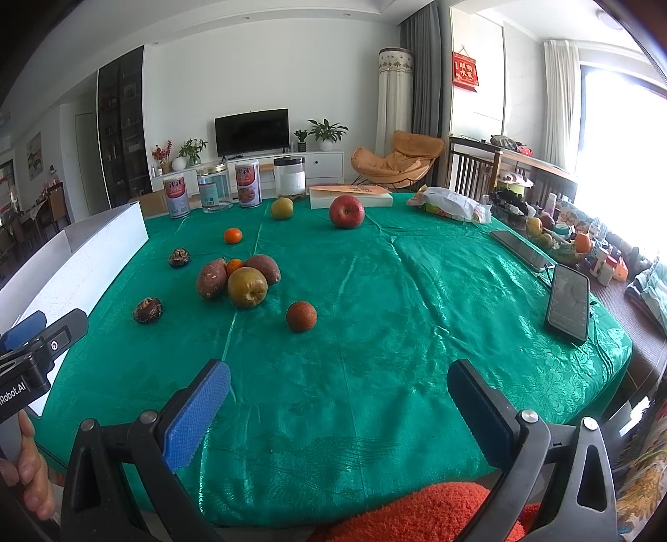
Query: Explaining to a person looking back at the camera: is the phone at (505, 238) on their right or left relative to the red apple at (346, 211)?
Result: Left
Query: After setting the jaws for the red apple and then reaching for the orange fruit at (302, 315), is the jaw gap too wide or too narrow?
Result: Too wide
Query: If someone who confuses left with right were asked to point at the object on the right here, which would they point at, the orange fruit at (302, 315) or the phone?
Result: The orange fruit
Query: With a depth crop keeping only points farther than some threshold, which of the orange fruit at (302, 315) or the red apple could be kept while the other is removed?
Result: The red apple
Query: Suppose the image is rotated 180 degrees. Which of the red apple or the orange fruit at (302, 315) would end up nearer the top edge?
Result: The orange fruit
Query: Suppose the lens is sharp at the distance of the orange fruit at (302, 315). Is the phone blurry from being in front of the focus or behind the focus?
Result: Behind the focus
